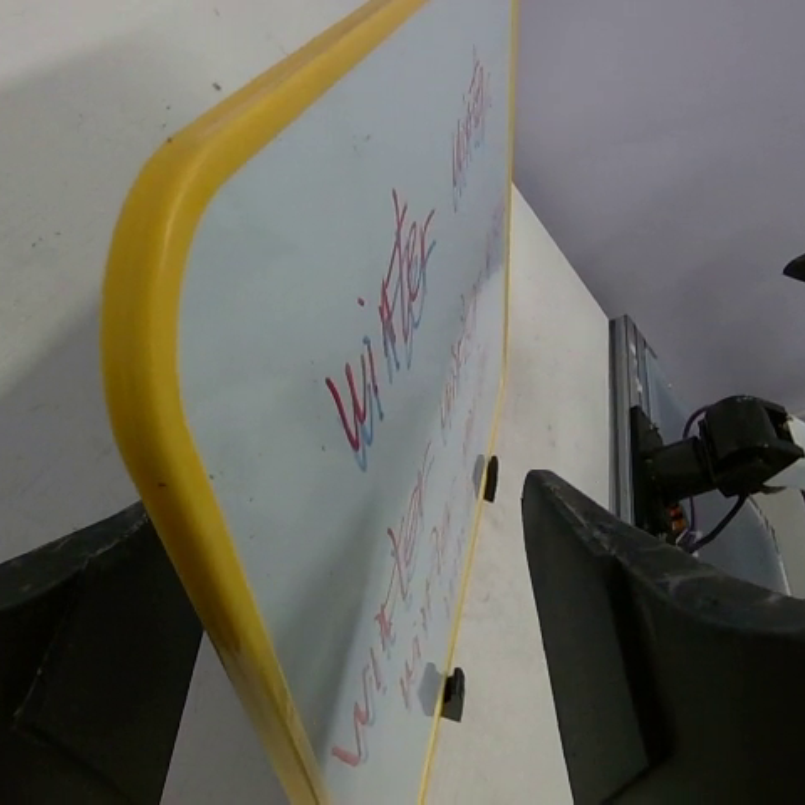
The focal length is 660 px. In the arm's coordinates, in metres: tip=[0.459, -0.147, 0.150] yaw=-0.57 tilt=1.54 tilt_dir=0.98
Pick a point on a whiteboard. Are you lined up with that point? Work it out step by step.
Whiteboard: at (309, 272)
Going straight down, the gripper lands at: (371, 482)
Error right in the image: about -0.049 m
Error up in the image: about 0.003 m
Image right, in the arm's axes = (cos(yaw), sin(yaw)) = (cos(-0.57), sin(-0.57)) = (0.842, -0.540)
Image up, in the arm's axes = (-sin(yaw), cos(yaw)) = (0.540, 0.842)
Move = error right * image right + error up * image up = -0.049 * (0.842, -0.540) + 0.003 * (0.540, 0.842) = (-0.040, 0.029) m
Goal = tip + move = (0.459, -0.147) + (-0.040, 0.029) = (0.419, -0.118) m
Length of the move = sqrt((-0.040)^2 + 0.029^2) = 0.049 m
Lined up (within 0.02 m)? 0.049 >= 0.02, so no
